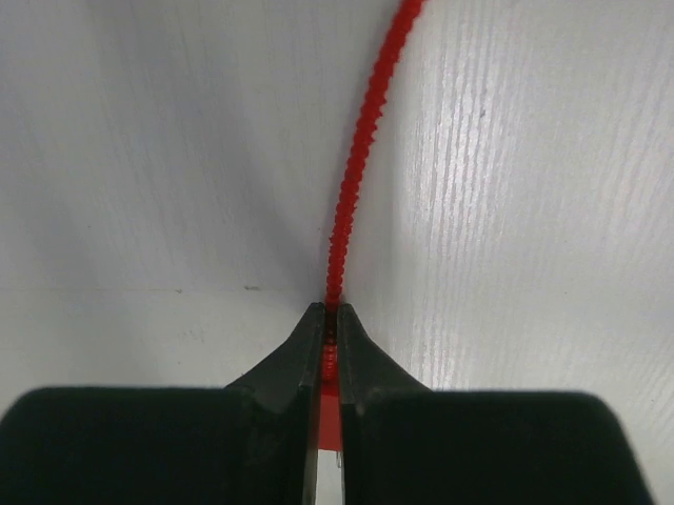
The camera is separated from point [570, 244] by 129 millimeters.
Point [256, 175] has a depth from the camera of 125 millimeters.
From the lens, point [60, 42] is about 109 millimeters away.
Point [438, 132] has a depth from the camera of 113 millimeters.
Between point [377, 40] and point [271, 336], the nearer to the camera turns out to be point [377, 40].
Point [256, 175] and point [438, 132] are 55 millimeters apart.
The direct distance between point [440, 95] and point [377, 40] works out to 22 millimeters.
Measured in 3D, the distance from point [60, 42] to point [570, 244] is 159 millimeters.
